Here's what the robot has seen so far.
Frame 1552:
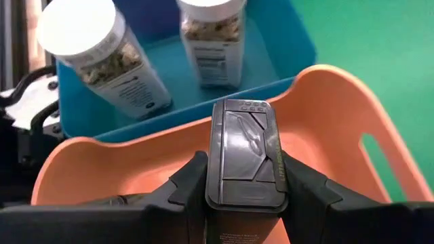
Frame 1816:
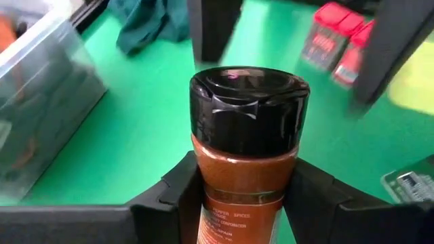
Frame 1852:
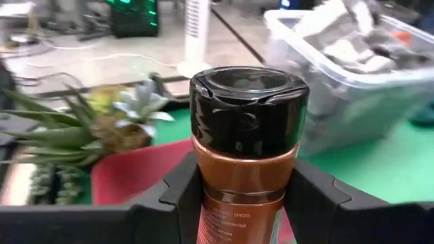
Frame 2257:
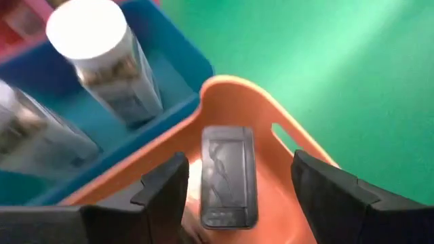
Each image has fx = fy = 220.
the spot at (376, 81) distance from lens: 9 inches
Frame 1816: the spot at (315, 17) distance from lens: 13 inches
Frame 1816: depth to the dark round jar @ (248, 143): 3 inches
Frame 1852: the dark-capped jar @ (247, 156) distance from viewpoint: 3 inches
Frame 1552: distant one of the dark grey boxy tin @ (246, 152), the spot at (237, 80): the spot at (237, 80)
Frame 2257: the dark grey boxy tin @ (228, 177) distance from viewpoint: 4 inches
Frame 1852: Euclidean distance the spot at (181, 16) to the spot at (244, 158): 135 inches
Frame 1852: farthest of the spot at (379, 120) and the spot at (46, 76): the spot at (46, 76)
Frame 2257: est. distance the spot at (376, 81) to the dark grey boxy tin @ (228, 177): 9 inches
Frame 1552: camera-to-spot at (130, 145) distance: 7 inches
